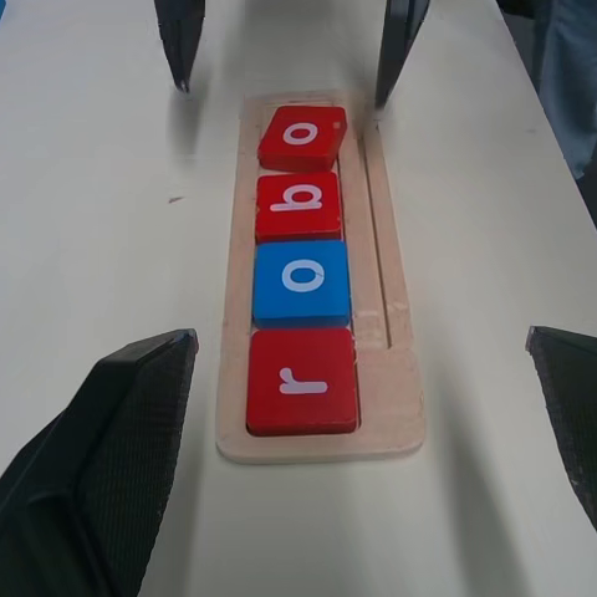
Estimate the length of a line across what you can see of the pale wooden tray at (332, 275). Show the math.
True size: about 5.6 cm
Endpoints: (227, 280), (402, 272)
Apparent size = sqrt((402 - 227)^2 + (280 - 272)^2) = 175 px
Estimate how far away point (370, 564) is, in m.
0.12
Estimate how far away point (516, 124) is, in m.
0.20
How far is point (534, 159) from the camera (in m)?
0.19
